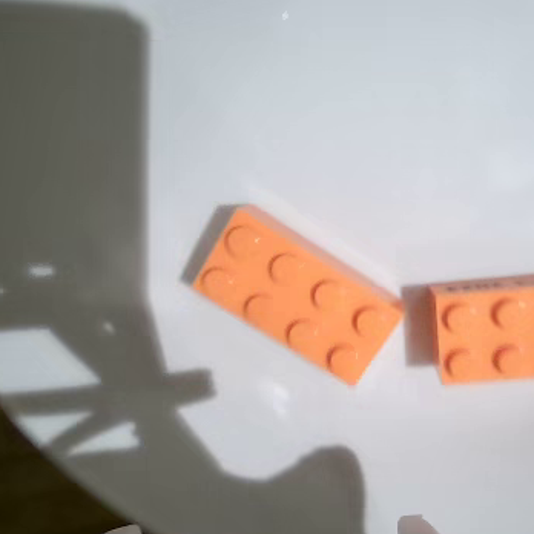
Looking at this photo, what's the depth of the orange lego block seen at (264, 273)? Measure in inches. No need to be exact. Just the number. -> 4
Tell me the distance from the camera to the white plate. Measure in inches. No need to be exact. Just the number. -> 4
The orange lego block seen at (264, 273) less wide than 2 inches? (yes/no) -> Yes.
